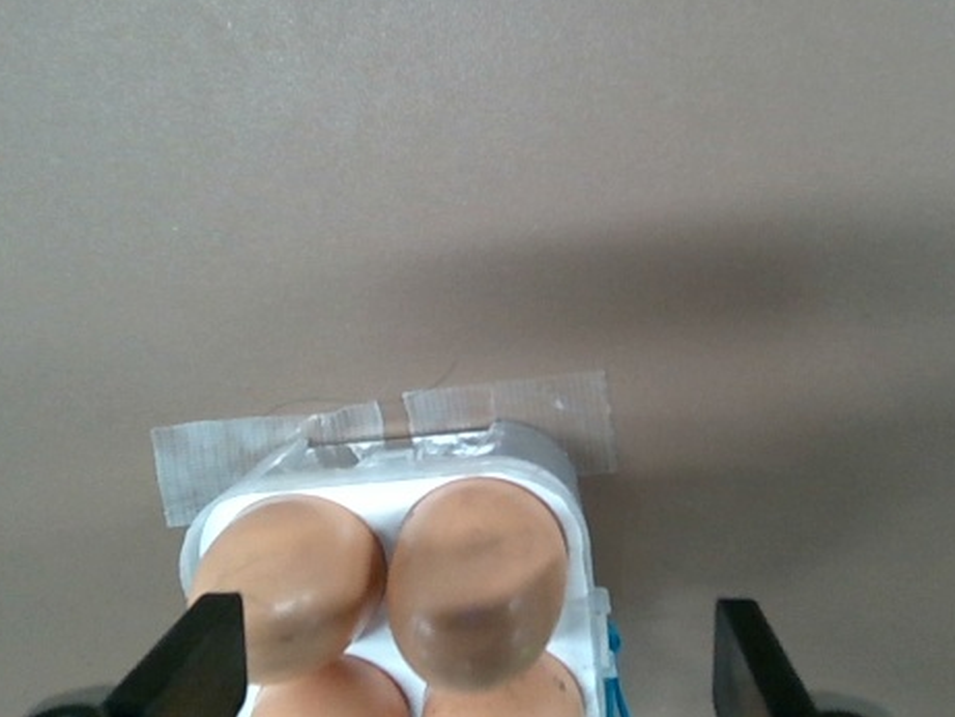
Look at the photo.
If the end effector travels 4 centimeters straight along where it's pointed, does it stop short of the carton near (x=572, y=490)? Yes
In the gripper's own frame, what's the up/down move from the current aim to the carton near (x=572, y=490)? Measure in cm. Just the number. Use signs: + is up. 0.8
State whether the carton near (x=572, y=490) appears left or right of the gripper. right
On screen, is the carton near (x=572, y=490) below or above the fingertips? Above
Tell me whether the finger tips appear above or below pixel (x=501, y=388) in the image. Below
